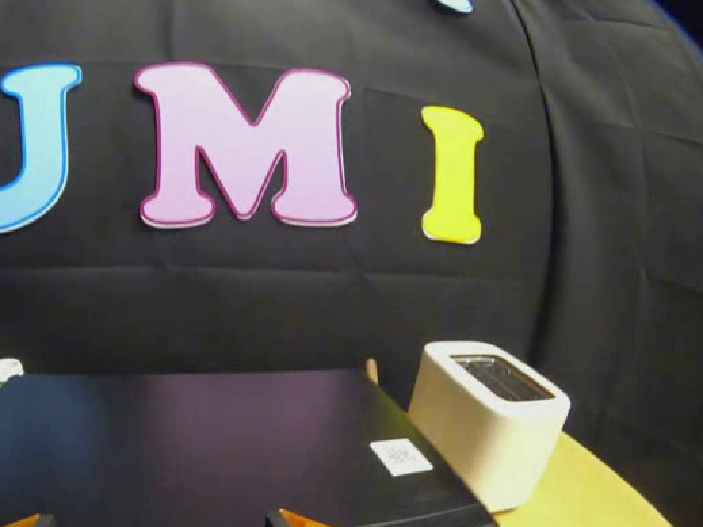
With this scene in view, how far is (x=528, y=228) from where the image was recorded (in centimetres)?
105.5

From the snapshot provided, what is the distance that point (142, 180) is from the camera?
64.6cm

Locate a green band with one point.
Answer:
(3, 371)

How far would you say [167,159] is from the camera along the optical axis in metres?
0.662

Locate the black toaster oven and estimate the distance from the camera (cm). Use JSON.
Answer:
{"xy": [183, 464], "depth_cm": 20.9}

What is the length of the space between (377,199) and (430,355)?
1.243ft

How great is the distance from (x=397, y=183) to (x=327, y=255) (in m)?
0.223

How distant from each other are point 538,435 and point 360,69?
759 millimetres

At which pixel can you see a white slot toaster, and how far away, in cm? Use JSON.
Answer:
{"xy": [489, 417], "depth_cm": 43.3}

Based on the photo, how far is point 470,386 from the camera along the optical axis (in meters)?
0.472

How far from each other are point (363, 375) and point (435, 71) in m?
0.828

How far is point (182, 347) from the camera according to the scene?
0.691m

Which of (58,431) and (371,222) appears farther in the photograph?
(371,222)

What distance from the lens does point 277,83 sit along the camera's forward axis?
74.1 centimetres

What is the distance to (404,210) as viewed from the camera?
2.865 ft

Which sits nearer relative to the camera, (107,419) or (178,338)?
(107,419)

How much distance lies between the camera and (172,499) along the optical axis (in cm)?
17.6

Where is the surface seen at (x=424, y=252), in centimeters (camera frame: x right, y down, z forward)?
(15.1, -2.8, 90.3)

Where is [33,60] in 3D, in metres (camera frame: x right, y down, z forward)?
(-0.468, -0.433, 0.540)

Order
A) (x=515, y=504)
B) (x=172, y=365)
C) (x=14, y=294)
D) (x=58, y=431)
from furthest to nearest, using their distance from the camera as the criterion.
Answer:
(x=172, y=365), (x=14, y=294), (x=515, y=504), (x=58, y=431)
